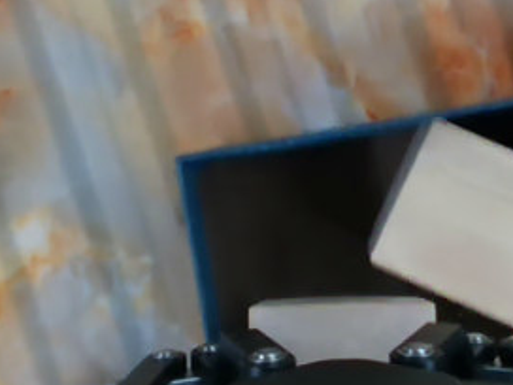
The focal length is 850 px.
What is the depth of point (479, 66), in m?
0.367
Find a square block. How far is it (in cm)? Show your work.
Pixel: (481, 204)
Opposite edges: (442, 294), (506, 149)
Apparent size = sqrt((506 - 442)**2 + (294 - 149)**2) = 158 px
True size ~ 5.7 cm
Distance from the camera = focal length * true size / apparent size = 850 * 5.7 / 158 = 30.7 cm
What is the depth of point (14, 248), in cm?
37.5
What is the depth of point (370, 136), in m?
0.367
